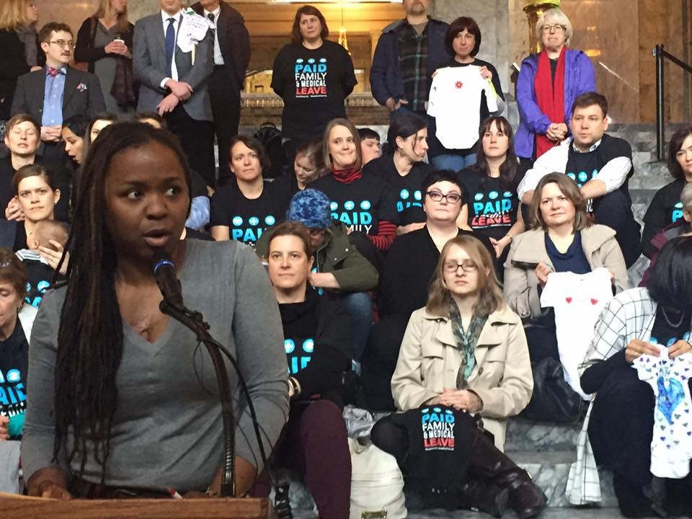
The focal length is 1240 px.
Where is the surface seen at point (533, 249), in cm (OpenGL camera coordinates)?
(88, 5, -586)

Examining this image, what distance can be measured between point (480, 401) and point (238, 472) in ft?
9.00

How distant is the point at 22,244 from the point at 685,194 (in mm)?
3160

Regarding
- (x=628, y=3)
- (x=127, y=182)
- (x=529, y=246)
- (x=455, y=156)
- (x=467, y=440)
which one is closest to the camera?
(x=127, y=182)

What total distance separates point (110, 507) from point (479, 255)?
139 inches

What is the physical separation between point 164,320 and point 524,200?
15.1 feet

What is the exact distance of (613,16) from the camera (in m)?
12.3

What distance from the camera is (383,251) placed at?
625 cm

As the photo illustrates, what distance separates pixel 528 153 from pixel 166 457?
18.4 feet

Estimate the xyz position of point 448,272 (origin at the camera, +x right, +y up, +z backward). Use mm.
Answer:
(430, -56, -5199)

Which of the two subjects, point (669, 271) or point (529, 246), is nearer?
point (669, 271)

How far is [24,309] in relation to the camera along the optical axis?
4.79m

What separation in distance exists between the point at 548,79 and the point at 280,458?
4020 millimetres

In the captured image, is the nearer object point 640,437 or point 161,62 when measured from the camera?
point 640,437

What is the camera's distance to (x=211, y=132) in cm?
797

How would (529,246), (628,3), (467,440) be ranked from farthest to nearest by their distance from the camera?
(628,3) → (529,246) → (467,440)

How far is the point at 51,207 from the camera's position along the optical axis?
6105 millimetres

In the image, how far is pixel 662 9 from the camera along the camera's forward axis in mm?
12383

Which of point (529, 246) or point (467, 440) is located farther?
point (529, 246)

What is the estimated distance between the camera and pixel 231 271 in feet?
7.57

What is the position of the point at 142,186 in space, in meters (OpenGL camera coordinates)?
(-0.36, 0.13, -2.20)

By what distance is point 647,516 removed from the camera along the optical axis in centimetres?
475

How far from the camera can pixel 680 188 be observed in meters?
6.51
